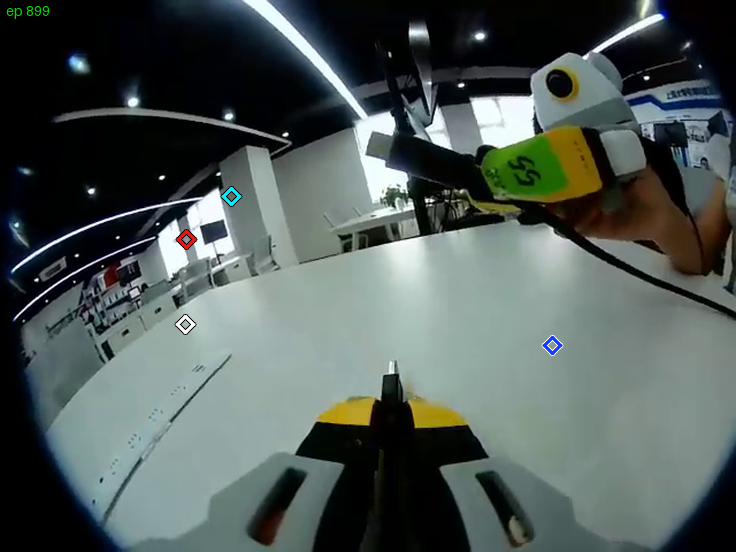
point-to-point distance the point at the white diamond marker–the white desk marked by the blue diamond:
2.1 ft
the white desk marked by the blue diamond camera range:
0.4 ft
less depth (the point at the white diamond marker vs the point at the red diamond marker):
the point at the white diamond marker
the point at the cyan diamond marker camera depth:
11.1 ft
